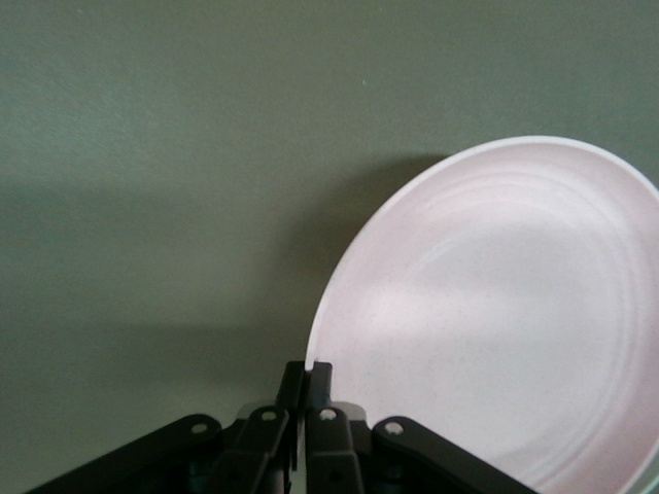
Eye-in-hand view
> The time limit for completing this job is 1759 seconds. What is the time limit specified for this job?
1759 seconds
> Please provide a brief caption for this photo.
Black gripper at the rim of a pale plate
> So how far is the pink plate seen at (505, 309) from point (488, 180)? Give it in inches.
A straight line from the pink plate seen at (505, 309) to point (488, 180) would be 2.6 inches long.
> If I drew a straight line from point (593, 334) to point (69, 347), how long would it be? Give it in inches.
The direct distance between point (593, 334) and point (69, 347) works out to 10.5 inches.
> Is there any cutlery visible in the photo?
No, there is none.
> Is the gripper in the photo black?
Yes, it is black.
